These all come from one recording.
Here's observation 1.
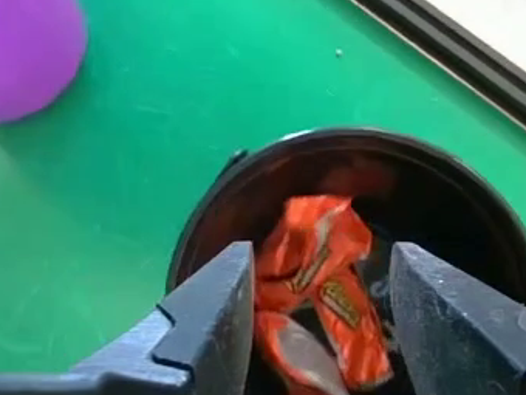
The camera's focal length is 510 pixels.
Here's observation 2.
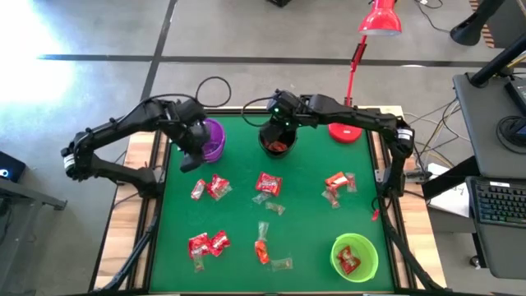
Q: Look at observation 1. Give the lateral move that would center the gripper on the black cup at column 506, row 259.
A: Taken left-right from the claw, the black cup at column 506, row 259 is located 0.080 m to the right.
